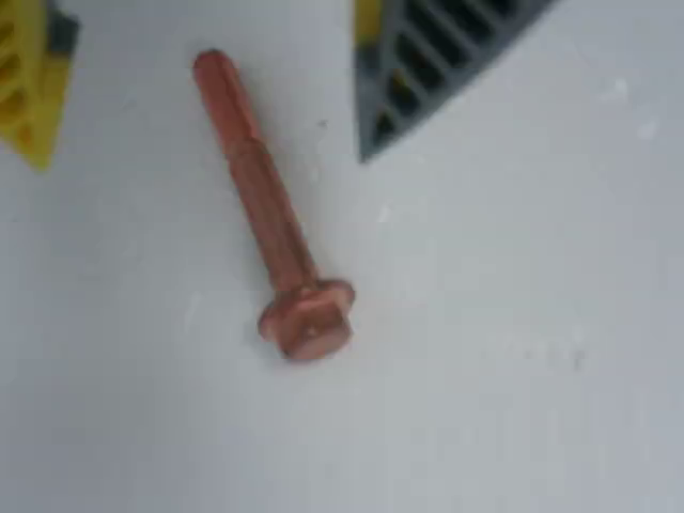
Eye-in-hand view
Q: Less than 8 cm from the camera: is that where the spot at pixel (x=218, y=113) is?
1. No
2. Yes
A: 1
Q: What's the camera depth reading for the spot at pixel (x=135, y=133)?
1. 18.4 cm
2. 33.6 cm
3. 61.6 cm
4. 112.8 cm
A: 1
Q: In this picture, how far from the camera is the spot at pixel (x=127, y=81)?
1. 18.1 cm
2. 28.5 cm
A: 1
Q: Checking: how far is the spot at pixel (x=21, y=444) from my camera right now?
1. 34.2 cm
2. 5.2 cm
3. 18.2 cm
4. 9.7 cm
A: 3
Q: I'm trying to tell which is farther from the camera, the spot at pixel (x=58, y=204) or the spot at pixel (x=345, y=251).
1. the spot at pixel (x=58, y=204)
2. the spot at pixel (x=345, y=251)
A: 2
Q: Depth of the spot at pixel (x=215, y=72) from the viewer?
1. 18.1 cm
2. 27.1 cm
A: 1
Q: Any idea how far the spot at pixel (x=21, y=444) is from the spot at pixel (x=127, y=81)?
1. 26.6 cm
2. 7.5 cm
3. 14.1 cm
A: 3
